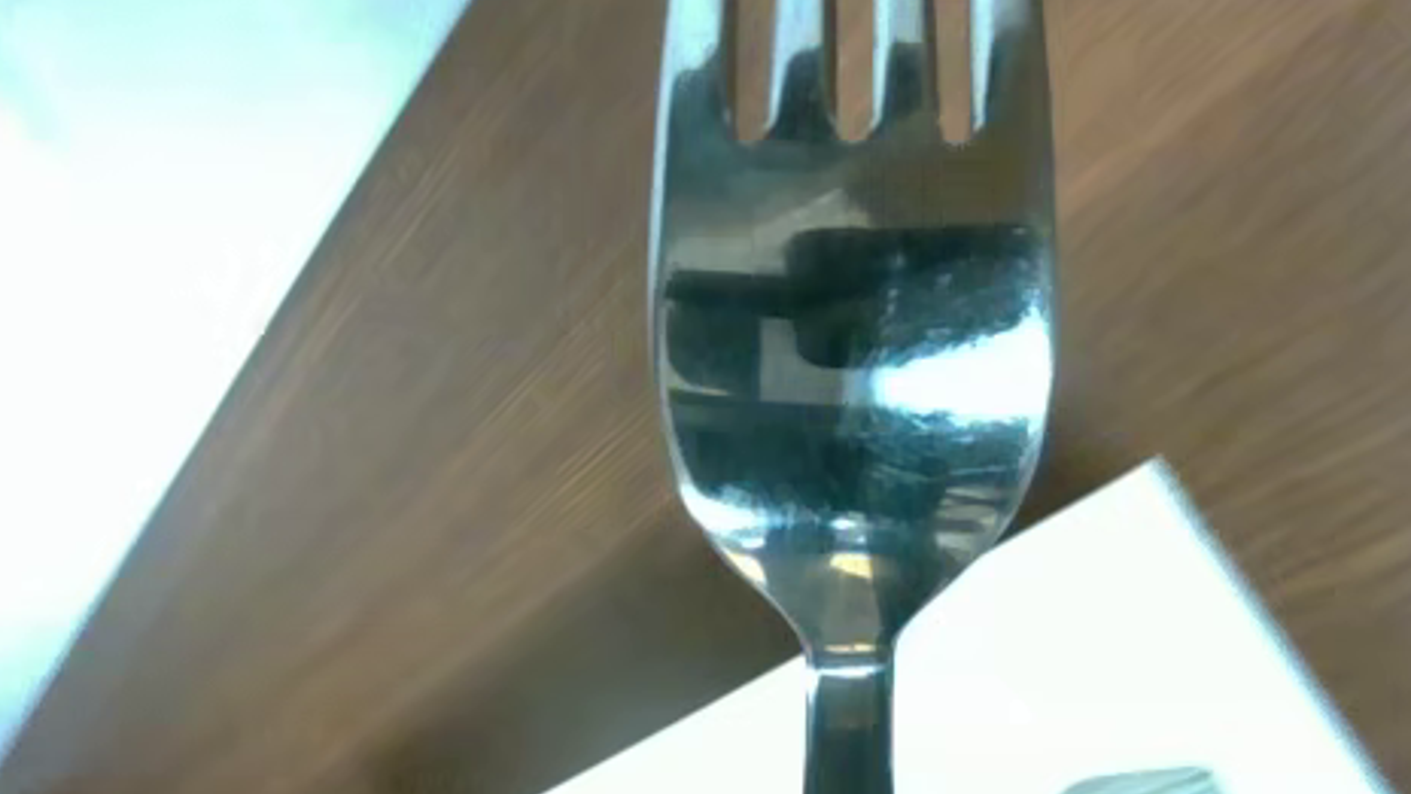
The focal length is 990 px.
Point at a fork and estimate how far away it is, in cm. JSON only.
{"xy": [852, 254], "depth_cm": 7.4}
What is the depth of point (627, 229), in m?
0.272
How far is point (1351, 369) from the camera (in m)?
0.192
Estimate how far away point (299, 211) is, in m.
0.320
